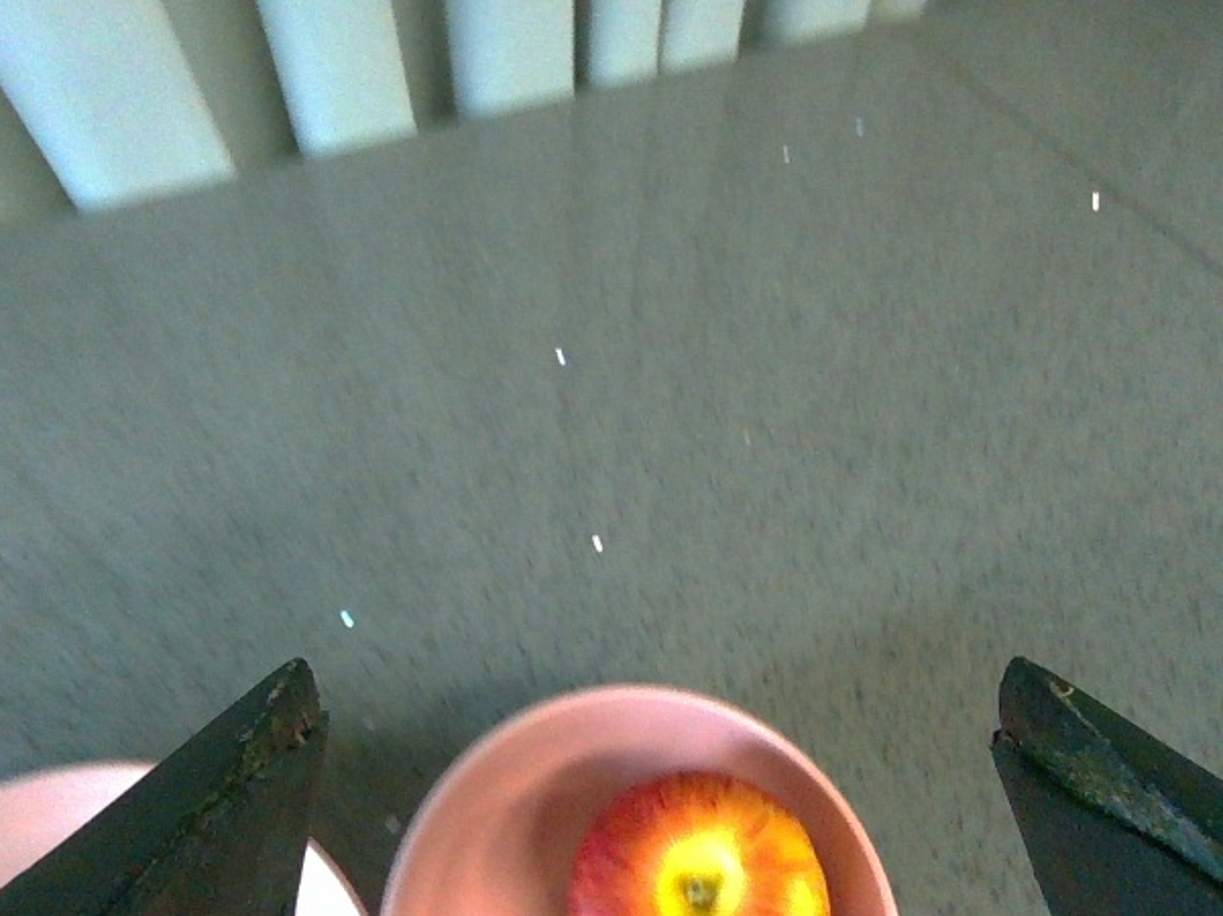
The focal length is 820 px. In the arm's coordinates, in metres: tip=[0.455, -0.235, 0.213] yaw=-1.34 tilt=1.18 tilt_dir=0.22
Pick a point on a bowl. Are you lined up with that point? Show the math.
Bowl: at (475, 904)
Where the gripper would land if it went straight down: (582, 896)
Gap right in the image: about -0.030 m
Gap up in the image: about 0.004 m
Image right, in the arm's axes = (cos(yaw), sin(yaw)) = (cos(-1.34), sin(-1.34)) = (0.229, -0.973)
Image up, in the arm's axes = (-sin(yaw), cos(yaw)) = (0.973, 0.229)
Move = gap right * image right + gap up * image up = -0.030 * (0.229, -0.973) + 0.004 * (0.973, 0.229) = (-0.003, 0.030) m
Target = tip + move = (0.455, -0.235) + (-0.003, 0.030) = (0.452, -0.205) m
Distance to move = sqrt((-0.003)^2 + 0.030^2) = 0.030 m
Lined up (within 0.02 m)? 0.030 >= 0.02, so no
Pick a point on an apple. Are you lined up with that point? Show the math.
Apple: at (696, 876)
Where the gripper would land if it went straight down: (582, 896)
Gap right in the image: about 0.027 m
Gap up in the image: about 0.003 m
Image right, in the arm's axes = (cos(yaw), sin(yaw)) = (cos(-1.34), sin(-1.34)) = (0.229, -0.973)
Image up, in the arm's axes = (-sin(yaw), cos(yaw)) = (0.973, 0.229)
Move = gap right * image right + gap up * image up = 0.027 * (0.229, -0.973) + 0.003 * (0.973, 0.229) = (0.009, -0.026) m
Target = tip + move = (0.455, -0.235) + (0.009, -0.026) = (0.464, -0.261) m
Distance to move = sqrt(0.009^2 + (-0.026)^2) = 0.028 m
Lined up (within 0.02 m)? 0.028 >= 0.02, so no
